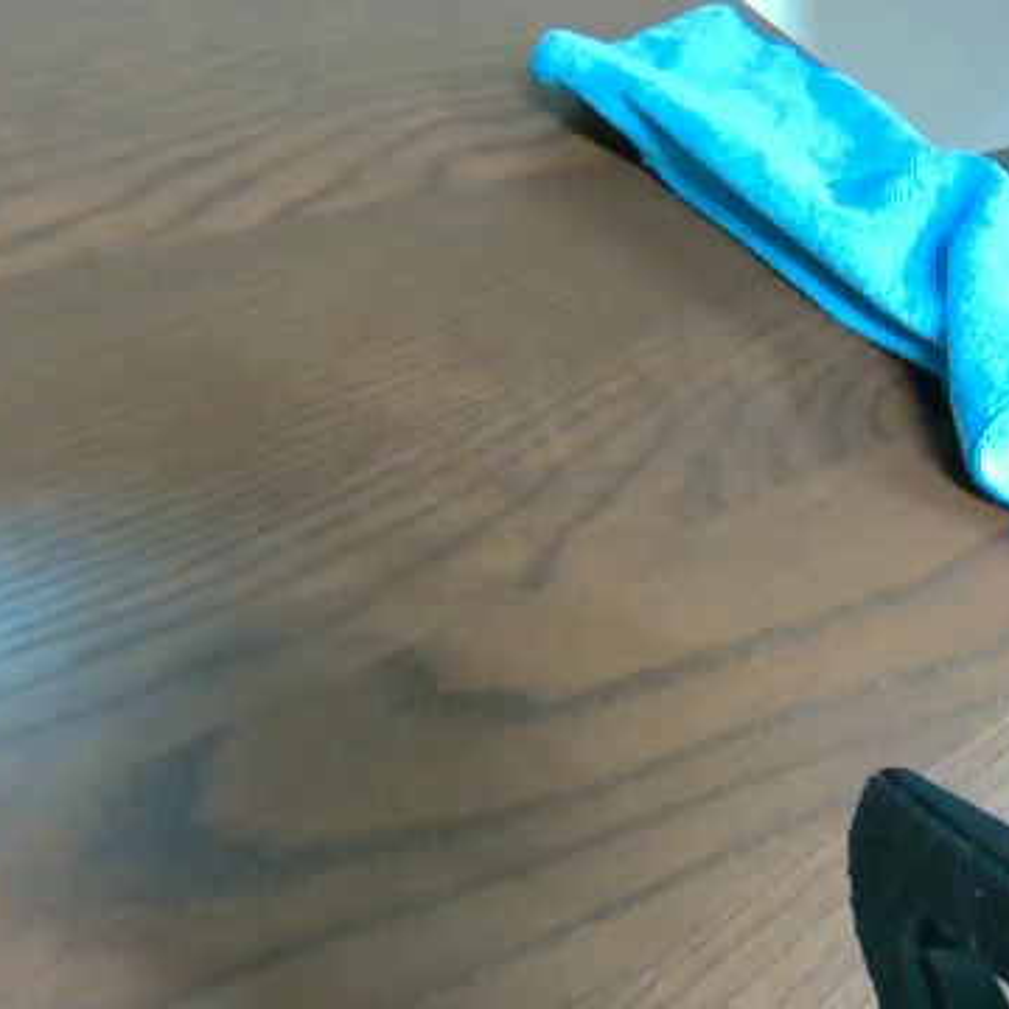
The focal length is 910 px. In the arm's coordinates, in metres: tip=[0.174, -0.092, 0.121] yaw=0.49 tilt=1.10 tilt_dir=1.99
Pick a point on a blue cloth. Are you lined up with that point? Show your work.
Blue cloth: pixel (864, 208)
Spot straight below the gripper: below the picture
Error right in the picture ≈ 0.202 m
Error up in the picture ≈ 0.294 m
Picture right, in the arm's axes = (cos(yaw), sin(yaw)) = (cos(0.49), sin(0.49)) = (0.882, 0.471)
Picture up, in the arm's axes = (-sin(yaw), cos(yaw)) = (-0.471, 0.882)
Move = error right * picture right + error up * picture up = 0.202 * (0.882, 0.471) + 0.294 * (-0.471, 0.882) = (0.040, 0.354) m
New position = tip + move = (0.174, -0.092) + (0.040, 0.354) = (0.214, 0.262) m
Distance to move = sqrt(0.040^2 + 0.354^2) = 0.356 m
Lined up (within 0.02 m)? 0.356 >= 0.02, so no
